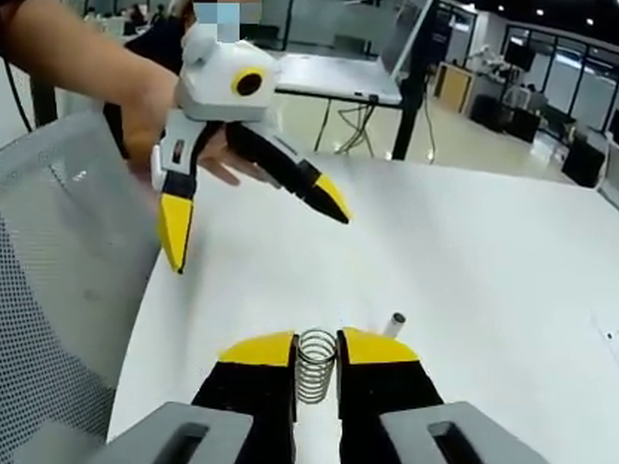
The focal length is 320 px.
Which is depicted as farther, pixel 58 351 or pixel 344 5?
pixel 344 5

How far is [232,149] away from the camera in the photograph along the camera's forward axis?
0.945 feet

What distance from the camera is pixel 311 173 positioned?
0.28m

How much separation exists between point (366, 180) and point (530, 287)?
328mm

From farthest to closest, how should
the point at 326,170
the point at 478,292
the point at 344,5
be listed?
the point at 344,5, the point at 326,170, the point at 478,292

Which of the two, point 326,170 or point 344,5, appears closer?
point 326,170

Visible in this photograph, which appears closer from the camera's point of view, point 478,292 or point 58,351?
point 58,351

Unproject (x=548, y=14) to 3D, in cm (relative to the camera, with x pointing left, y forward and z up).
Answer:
(-446.3, 345.0, 379.3)

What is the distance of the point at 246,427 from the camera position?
0.06 meters

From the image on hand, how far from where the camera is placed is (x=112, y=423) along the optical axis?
17.3cm

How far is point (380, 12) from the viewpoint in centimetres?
448.0

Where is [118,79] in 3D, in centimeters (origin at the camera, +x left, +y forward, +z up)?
(18.7, 23.9, 14.2)

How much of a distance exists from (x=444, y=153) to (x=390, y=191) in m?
2.93

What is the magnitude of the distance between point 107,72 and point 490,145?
4442 millimetres

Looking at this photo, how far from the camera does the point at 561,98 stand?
391.3 cm

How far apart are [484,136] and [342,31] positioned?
9.875 feet

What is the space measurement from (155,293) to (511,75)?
5.67 meters

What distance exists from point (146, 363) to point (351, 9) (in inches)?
232.79

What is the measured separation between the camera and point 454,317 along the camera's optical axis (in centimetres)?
31.6

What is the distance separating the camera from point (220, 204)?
1.380 feet

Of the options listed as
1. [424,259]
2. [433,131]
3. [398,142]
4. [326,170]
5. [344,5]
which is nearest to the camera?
[424,259]

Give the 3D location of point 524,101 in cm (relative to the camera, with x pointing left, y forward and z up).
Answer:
(-365.9, 408.6, 206.9)

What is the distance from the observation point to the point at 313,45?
16.004 feet
